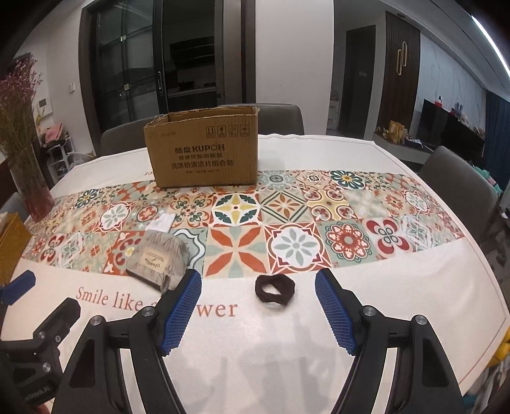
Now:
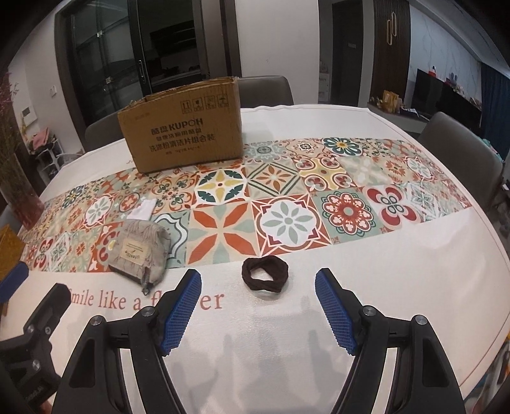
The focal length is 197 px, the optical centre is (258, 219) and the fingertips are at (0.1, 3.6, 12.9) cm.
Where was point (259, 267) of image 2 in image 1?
[269, 283]
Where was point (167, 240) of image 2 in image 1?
[186, 253]
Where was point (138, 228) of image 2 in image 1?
[160, 239]
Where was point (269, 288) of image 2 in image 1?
[278, 300]
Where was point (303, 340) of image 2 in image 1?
[305, 349]
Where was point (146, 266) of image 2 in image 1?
[166, 275]
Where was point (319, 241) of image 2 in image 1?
[321, 264]
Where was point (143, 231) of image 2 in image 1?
[165, 243]
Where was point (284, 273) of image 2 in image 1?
[290, 289]
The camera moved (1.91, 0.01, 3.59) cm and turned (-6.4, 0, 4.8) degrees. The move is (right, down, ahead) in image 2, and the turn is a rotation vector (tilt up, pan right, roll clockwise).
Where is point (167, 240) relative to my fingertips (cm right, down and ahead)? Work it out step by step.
Same point in image 1: (186, 253)
Lens distortion: too large to triangulate
Estimated depth ≈ 23.8 cm
Right of the camera ≈ -11.9 cm
Down from the camera ≈ 2.8 cm
Offset = (right, down, depth) - fingertips = (-11.9, 2.8, 23.8) - (0.1, 3.6, 12.9) = (-12.0, -0.8, 10.9) cm
Between the fingers? no
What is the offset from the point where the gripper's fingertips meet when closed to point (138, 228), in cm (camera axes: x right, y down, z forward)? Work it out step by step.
Same point in image 1: (160, 239)
Lens distortion: too large to triangulate
Estimated depth ≈ 23.0 cm
Right of the camera ≈ -16.0 cm
Down from the camera ≈ 1.2 cm
Offset = (right, down, depth) - fingertips = (-16.0, 1.2, 23.0) - (0.1, 3.6, 12.9) = (-16.1, -2.4, 10.1) cm
Between the fingers? no
